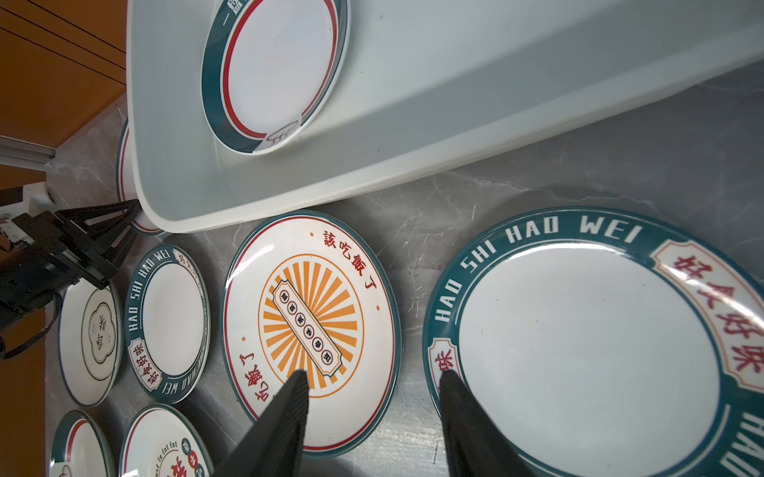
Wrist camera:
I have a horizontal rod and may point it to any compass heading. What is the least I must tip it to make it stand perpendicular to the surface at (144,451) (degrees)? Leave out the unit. 66
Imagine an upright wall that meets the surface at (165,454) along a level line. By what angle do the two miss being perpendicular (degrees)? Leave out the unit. 3
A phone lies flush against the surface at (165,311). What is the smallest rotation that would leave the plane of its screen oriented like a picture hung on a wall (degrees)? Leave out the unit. 85
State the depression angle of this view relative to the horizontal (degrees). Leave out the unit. 67
